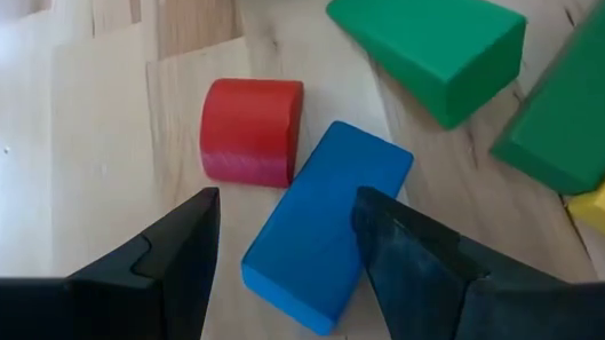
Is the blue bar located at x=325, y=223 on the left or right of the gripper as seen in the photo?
right

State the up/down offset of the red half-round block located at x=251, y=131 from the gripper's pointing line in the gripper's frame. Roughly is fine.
19 millimeters up

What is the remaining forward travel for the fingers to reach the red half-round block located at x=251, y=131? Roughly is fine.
14 millimeters

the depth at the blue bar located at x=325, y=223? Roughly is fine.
112 millimeters

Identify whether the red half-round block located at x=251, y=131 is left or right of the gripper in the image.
left

